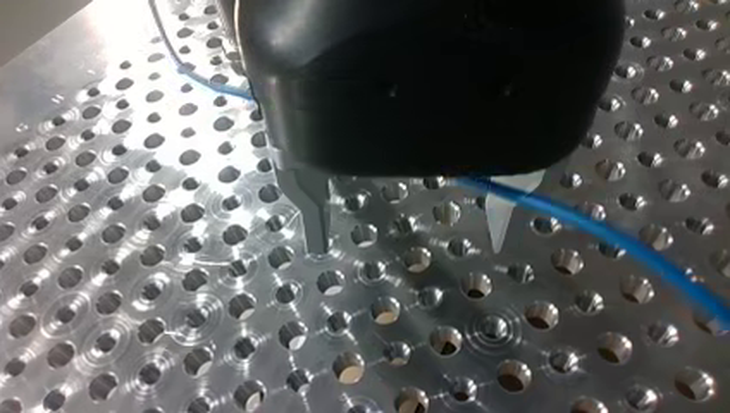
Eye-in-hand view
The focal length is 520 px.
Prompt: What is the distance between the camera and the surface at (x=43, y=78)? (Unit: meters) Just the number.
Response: 0.236

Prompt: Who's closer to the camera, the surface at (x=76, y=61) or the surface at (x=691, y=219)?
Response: surface at (x=691, y=219)

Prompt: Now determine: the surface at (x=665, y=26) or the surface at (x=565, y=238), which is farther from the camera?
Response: surface at (x=665, y=26)

